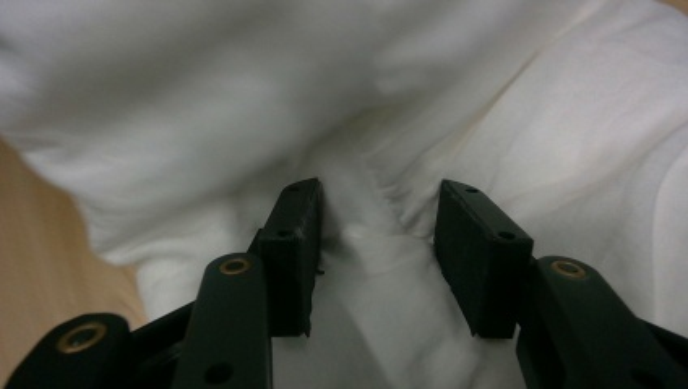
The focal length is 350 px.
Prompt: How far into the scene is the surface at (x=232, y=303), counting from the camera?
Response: About 6.0 centimetres from the camera.

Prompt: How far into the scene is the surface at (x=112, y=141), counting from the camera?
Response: About 10.6 centimetres from the camera.

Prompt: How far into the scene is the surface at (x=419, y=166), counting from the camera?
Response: About 13.1 centimetres from the camera.

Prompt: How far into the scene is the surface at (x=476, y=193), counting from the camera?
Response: About 9.4 centimetres from the camera.

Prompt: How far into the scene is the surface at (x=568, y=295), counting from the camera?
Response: About 6.1 centimetres from the camera.

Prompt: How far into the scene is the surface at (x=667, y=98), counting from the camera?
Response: About 15.0 centimetres from the camera.

